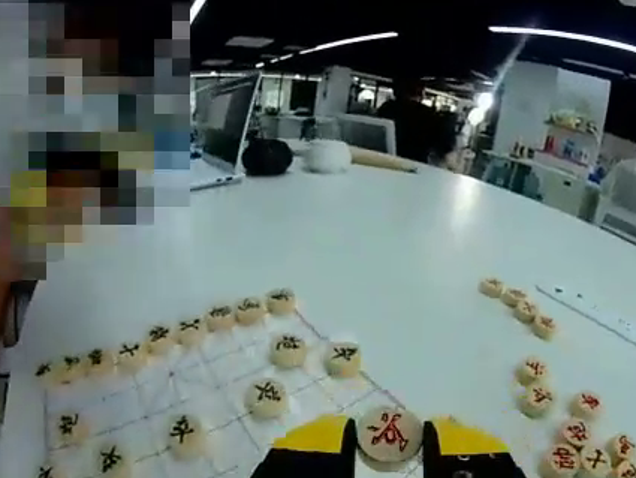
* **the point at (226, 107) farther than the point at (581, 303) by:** 49.8 cm
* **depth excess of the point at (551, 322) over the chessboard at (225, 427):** 7.3 cm
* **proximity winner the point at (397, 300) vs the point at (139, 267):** The point at (397, 300)
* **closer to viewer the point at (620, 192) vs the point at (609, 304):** The point at (609, 304)
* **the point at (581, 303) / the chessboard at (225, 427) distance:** 41.2 cm
